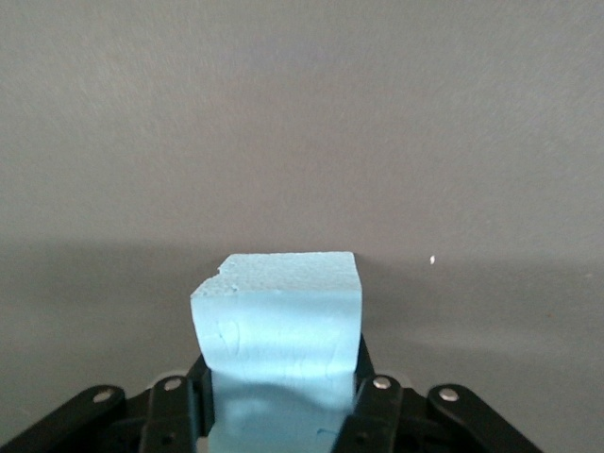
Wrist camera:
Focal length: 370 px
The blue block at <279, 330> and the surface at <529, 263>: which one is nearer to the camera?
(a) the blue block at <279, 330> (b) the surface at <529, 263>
(a) the blue block at <279, 330>
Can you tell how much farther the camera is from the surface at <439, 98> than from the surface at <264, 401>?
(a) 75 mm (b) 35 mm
(b) 35 mm
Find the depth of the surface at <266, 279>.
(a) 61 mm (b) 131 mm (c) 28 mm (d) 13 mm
(b) 131 mm
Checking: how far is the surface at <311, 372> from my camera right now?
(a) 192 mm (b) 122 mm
(b) 122 mm
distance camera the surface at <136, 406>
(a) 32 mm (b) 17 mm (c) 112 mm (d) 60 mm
(c) 112 mm
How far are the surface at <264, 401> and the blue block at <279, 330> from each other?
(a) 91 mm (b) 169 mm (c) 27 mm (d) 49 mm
(c) 27 mm
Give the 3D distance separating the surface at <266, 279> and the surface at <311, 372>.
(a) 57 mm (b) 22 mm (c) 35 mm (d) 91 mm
(c) 35 mm
